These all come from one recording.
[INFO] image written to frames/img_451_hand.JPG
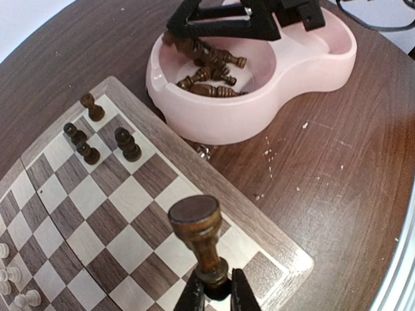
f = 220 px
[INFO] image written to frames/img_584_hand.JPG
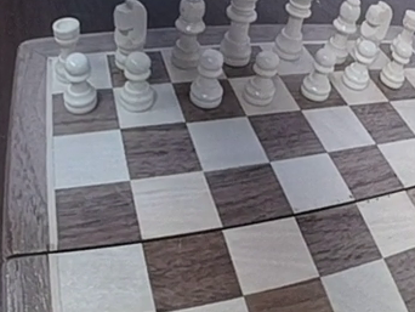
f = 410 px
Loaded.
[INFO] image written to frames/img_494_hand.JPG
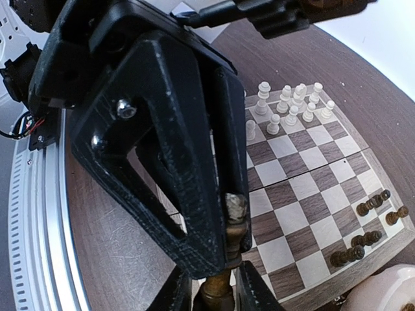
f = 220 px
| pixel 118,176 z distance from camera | 8.0 centimetres |
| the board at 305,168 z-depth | 24.5 centimetres |
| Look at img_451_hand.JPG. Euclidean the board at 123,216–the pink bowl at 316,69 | 25.2 centimetres |
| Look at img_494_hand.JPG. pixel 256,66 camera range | 40.7 centimetres |
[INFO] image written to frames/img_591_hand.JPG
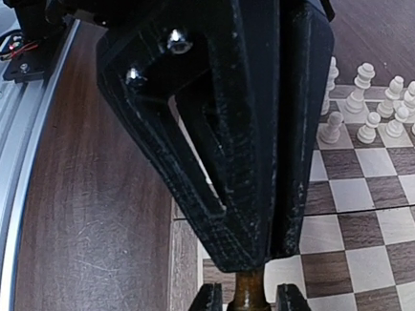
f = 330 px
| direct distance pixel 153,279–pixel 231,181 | 15.9 centimetres |
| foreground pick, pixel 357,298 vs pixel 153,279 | pixel 357,298 |
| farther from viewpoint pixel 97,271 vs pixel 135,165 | pixel 135,165 |
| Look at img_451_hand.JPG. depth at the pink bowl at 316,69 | 22.5 centimetres |
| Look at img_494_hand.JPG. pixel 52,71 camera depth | 6.0 centimetres |
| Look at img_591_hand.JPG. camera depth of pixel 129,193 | 25.5 centimetres |
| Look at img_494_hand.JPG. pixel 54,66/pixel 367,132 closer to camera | pixel 54,66 |
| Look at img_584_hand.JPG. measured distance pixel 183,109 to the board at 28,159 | 7.6 centimetres |
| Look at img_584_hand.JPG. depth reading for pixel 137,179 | 16.5 centimetres |
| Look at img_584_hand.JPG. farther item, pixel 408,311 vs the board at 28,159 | the board at 28,159 |
